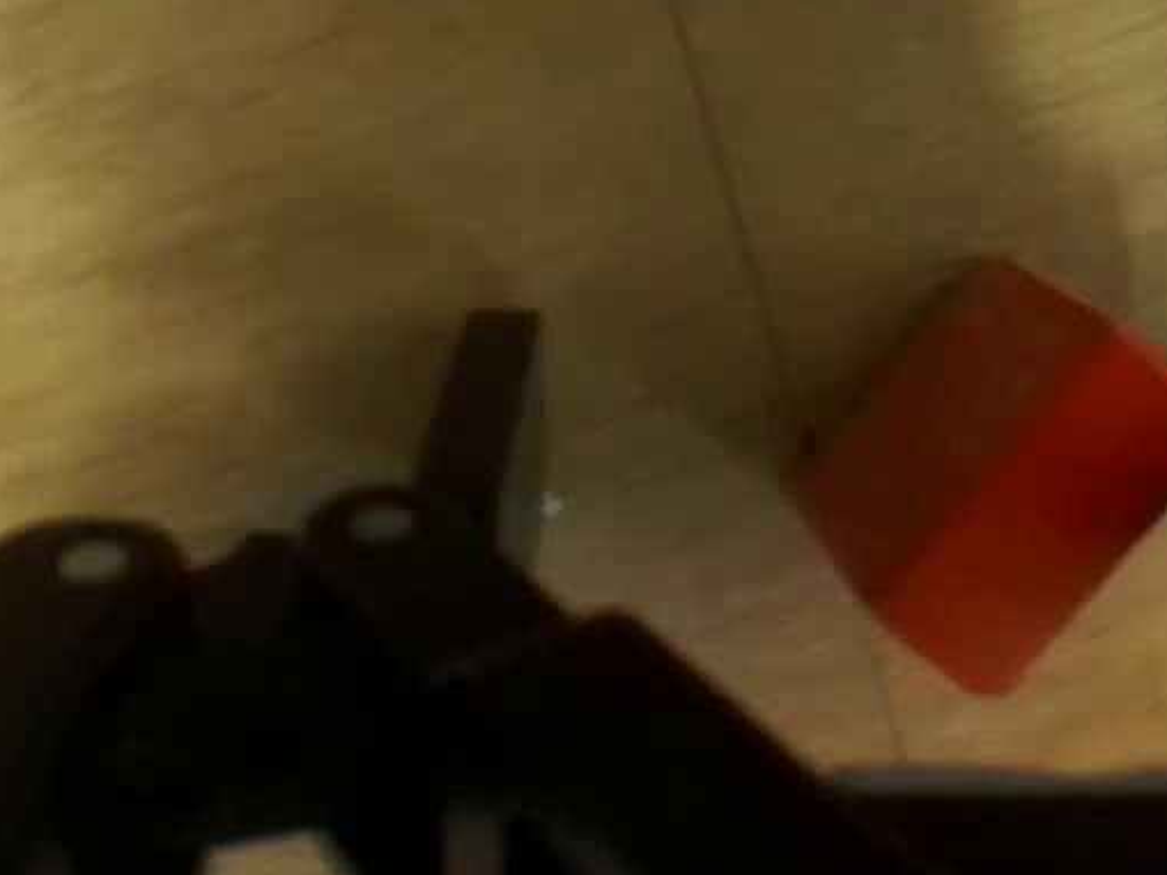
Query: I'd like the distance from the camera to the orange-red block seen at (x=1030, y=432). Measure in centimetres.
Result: 14.1
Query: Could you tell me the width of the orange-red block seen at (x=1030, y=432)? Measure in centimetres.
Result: 3.2
